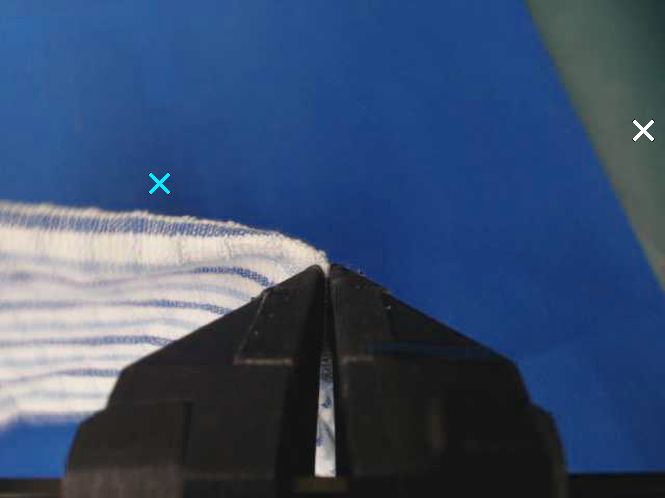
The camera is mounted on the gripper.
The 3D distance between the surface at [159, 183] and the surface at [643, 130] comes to 26cm.
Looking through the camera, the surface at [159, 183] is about 34cm away.
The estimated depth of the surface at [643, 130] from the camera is 36cm.
